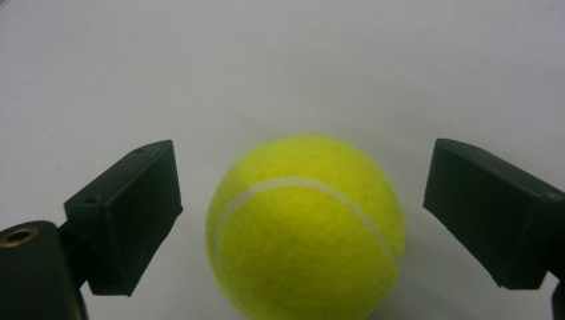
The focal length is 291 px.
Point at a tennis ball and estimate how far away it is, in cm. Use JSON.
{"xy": [306, 227], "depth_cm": 7.2}
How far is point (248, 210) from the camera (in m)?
0.077
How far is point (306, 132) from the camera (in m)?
0.155
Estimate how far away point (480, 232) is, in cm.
7.5
